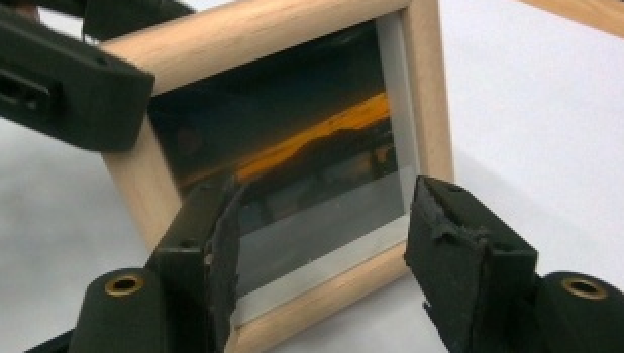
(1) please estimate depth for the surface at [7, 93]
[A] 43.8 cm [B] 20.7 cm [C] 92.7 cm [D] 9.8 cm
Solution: [D] 9.8 cm
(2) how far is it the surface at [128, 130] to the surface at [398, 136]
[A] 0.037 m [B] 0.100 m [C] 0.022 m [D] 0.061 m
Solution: [B] 0.100 m
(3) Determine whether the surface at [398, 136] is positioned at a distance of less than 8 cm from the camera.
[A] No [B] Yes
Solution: [A] No
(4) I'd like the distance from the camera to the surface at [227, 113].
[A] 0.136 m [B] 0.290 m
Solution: [A] 0.136 m
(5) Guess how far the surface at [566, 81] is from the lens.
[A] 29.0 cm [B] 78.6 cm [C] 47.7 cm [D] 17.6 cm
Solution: [A] 29.0 cm
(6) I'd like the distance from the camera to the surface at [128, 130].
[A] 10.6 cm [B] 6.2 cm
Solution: [A] 10.6 cm
